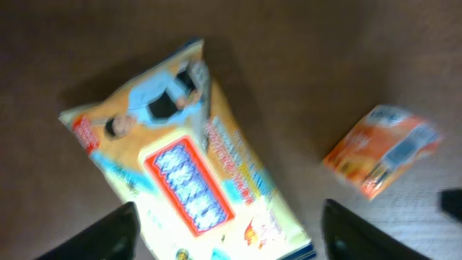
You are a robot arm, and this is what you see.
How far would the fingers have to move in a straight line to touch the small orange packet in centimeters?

15.3 centimeters

